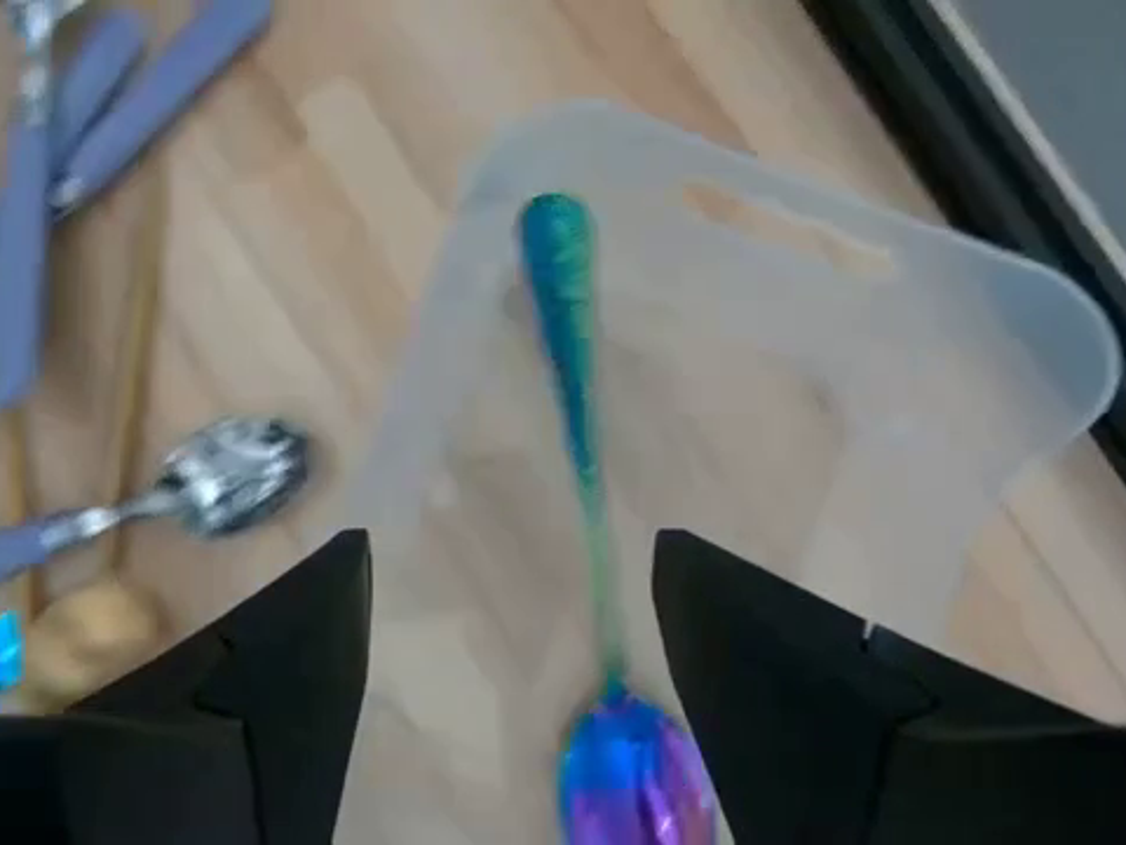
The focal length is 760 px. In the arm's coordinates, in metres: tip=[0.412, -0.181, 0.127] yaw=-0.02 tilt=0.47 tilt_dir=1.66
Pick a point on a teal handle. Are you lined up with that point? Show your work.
Teal handle: pixel (580, 470)
Where the gripper would land: (513, 530)
Gap right in the image ≈ 0.020 m
Gap up in the image ≈ 0.018 m
Image right, in the arm's axes = (cos(yaw), sin(yaw)) = (cos(-0.02), sin(-0.02)) = (1.000, -0.020)
Image up, in the arm's axes = (-sin(yaw), cos(yaw)) = (0.020, 1.000)
Move = gap right × image right + gap up × image up = 0.020 × (1.000, -0.020) + 0.018 × (0.020, 1.000) = (0.020, 0.018) m
New position = tip + move = (0.412, -0.181) + (0.020, 0.018) = (0.432, -0.163) m
Length of the move = √(0.020² + 0.018²) = 0.027 m
Lined up (within 0.02 m)? 0.027 ≥ 0.02, so no
